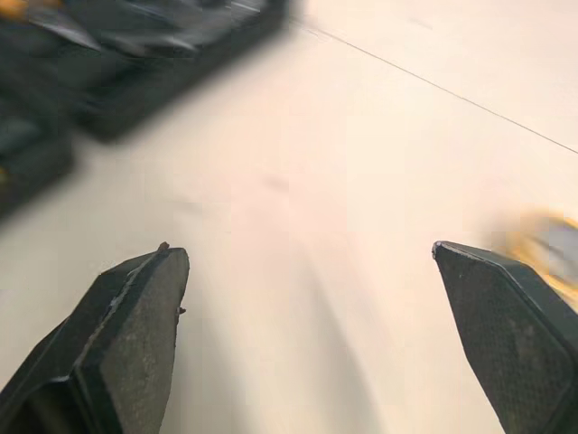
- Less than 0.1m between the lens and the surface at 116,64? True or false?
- False.
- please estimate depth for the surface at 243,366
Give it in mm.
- Around 137mm.
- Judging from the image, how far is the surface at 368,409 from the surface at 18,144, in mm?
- Around 208mm.
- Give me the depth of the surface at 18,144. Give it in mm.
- Around 183mm.
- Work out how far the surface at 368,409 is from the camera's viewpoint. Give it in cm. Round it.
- Around 13cm.
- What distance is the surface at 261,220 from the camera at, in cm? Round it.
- Around 17cm.
